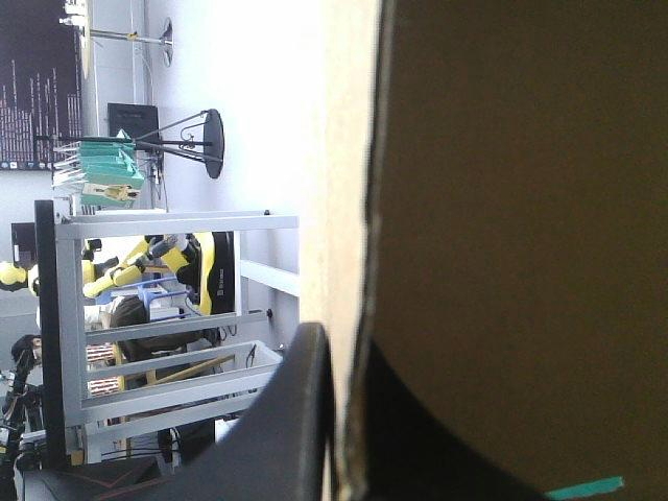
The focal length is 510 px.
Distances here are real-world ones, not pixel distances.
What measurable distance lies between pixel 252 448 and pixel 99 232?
131.6cm

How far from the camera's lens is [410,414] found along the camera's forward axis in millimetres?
79

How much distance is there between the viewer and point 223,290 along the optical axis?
7.580 feet

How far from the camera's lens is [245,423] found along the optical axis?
0.077 meters

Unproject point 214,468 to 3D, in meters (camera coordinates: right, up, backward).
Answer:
(-0.014, -0.030, -0.065)

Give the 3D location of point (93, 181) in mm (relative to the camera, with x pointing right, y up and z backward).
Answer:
(-1111, 205, -2446)

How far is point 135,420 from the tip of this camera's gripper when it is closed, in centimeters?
140.1

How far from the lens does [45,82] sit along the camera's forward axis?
3.429m

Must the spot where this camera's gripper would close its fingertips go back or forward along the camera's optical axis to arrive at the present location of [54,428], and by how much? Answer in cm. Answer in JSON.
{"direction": "forward", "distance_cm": 106.7}

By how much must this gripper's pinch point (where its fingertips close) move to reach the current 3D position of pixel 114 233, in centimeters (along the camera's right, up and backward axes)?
(-53.4, 1.0, -116.5)

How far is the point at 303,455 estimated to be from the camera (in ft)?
0.221

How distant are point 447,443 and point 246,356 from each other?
202.9cm

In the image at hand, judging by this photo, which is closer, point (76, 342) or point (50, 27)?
point (76, 342)

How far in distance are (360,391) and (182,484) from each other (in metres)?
0.033

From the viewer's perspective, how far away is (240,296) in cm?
221.5

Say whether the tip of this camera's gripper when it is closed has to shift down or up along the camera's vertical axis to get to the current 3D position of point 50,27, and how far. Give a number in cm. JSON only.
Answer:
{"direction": "up", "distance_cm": 132.2}

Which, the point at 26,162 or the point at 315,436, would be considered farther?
the point at 26,162

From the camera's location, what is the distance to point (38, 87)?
3411 mm

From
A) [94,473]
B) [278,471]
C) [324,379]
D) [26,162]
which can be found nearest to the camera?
[278,471]

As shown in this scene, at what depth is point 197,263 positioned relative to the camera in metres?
2.395

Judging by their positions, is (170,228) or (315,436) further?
(170,228)

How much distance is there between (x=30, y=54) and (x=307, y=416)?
156.87 inches

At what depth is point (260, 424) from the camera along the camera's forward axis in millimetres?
77

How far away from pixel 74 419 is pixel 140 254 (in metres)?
1.270

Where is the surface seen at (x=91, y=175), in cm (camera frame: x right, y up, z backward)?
(-111.6, 22.9, -243.6)

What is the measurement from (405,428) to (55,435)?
1.359 m

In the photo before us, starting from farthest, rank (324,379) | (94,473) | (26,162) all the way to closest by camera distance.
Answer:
(26,162) → (94,473) → (324,379)
